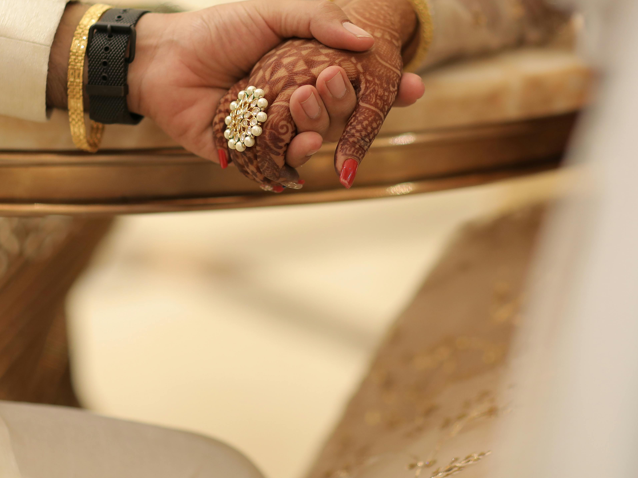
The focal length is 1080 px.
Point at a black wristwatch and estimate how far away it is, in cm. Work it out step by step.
Position in the image: (111, 65)
Edges: (107, 123), (115, 8)
Apparent span = sqrt((115 - 107)**2 + (123 - 8)**2) = 115 px
Physical span ~ 7.0 cm
Depth = focal length * physical span / apparent span = 1080 * 7.0 / 115 = 65.7 cm
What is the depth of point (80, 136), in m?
0.664
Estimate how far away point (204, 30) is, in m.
0.647
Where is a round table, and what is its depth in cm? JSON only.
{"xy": [169, 177], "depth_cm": 69.4}
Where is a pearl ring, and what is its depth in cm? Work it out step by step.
Position in the image: (245, 119)
Edges: (236, 150), (255, 88)
Apparent span = sqrt((255 - 236)**2 + (150 - 88)**2) = 65 px
Physical span ~ 3.7 cm
Depth = focal length * physical span / apparent span = 1080 * 3.7 / 65 = 61.5 cm
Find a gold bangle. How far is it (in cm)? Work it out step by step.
Position in the image: (77, 84)
Edges: (82, 149), (89, 6)
Apparent span = sqrt((89 - 82)**2 + (149 - 6)**2) = 143 px
Physical span ~ 8.7 cm
Depth = focal length * physical span / apparent span = 1080 * 8.7 / 143 = 65.7 cm
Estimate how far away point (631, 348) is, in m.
0.441
